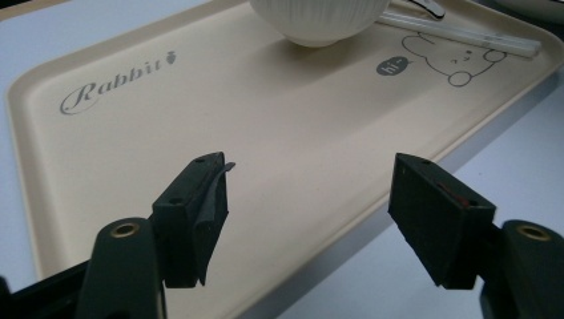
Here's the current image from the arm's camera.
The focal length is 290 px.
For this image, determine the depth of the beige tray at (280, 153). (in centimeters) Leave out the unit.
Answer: 21.9
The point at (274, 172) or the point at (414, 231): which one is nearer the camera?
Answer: point at (414, 231)
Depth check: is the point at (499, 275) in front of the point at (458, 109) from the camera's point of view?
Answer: yep
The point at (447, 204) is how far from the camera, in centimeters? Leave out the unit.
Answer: 7.4
